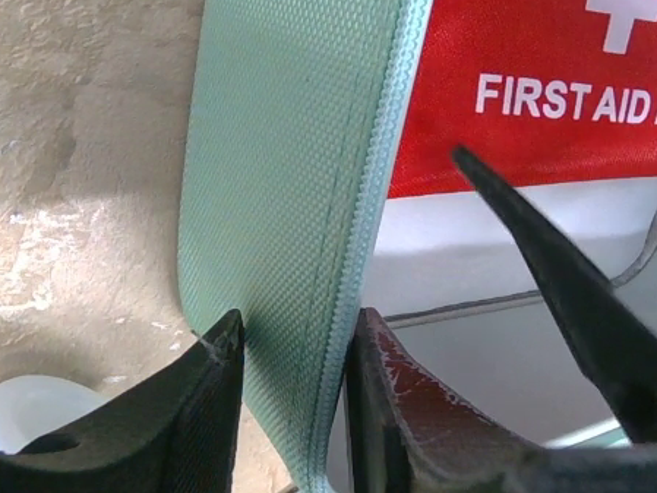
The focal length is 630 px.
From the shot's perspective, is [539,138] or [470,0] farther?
[539,138]

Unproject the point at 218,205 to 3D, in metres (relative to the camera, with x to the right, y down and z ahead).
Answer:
(-0.027, -0.010, 0.155)

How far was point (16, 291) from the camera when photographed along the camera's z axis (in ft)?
0.556

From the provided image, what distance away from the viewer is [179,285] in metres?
0.186

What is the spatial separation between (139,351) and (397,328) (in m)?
0.088

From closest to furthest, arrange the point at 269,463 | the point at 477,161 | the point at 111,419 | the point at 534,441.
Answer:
the point at 111,419
the point at 477,161
the point at 534,441
the point at 269,463

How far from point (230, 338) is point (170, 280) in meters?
0.074

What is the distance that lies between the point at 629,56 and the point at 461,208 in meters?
0.078

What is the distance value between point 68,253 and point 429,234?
118 mm

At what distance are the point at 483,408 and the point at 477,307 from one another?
0.059 metres

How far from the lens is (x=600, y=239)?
281mm

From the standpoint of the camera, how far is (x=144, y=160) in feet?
0.560

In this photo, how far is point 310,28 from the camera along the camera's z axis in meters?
0.115

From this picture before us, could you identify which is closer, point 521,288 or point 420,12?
point 420,12

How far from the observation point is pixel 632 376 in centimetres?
11.7

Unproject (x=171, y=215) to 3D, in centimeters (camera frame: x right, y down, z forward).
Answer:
(-4.5, -0.9, 18.3)

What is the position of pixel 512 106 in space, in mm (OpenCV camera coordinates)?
(58, -45, 196)

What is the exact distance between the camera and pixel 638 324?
0.393ft

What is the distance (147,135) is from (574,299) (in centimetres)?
11.4

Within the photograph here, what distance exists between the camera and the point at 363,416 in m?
0.113

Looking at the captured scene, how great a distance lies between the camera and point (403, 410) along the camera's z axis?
8.7 centimetres

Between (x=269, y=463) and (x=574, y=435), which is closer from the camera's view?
(x=574, y=435)

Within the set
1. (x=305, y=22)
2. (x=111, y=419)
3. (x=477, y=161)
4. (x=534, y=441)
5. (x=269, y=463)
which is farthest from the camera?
(x=269, y=463)
